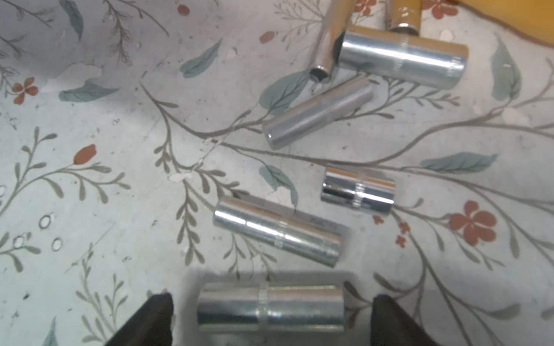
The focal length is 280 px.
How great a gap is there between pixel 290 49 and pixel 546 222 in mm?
121

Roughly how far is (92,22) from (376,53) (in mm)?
152

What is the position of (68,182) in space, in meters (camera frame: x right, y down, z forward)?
(-0.095, 0.004, 0.127)

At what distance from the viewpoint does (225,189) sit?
12.1 cm

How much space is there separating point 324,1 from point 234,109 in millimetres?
72

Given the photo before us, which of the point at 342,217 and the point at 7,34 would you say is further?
the point at 7,34

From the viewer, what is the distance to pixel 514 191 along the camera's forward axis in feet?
0.37

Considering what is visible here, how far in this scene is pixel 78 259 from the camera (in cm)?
11.8

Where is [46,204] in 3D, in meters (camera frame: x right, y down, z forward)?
(-0.103, 0.013, 0.125)

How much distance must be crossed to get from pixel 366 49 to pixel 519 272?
3.74 inches

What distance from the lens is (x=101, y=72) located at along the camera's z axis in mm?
141

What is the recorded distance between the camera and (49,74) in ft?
0.47

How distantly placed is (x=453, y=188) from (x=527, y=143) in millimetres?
35

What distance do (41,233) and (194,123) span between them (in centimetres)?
7.9

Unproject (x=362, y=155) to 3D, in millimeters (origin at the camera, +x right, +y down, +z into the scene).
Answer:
(36, -7, 121)

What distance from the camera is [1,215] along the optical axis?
125mm

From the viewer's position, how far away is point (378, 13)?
137mm

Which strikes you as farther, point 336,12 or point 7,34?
point 7,34

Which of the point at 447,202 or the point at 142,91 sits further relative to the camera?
the point at 142,91

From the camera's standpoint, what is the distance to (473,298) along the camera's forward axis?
0.344 feet

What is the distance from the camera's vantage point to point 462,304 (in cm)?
10.5
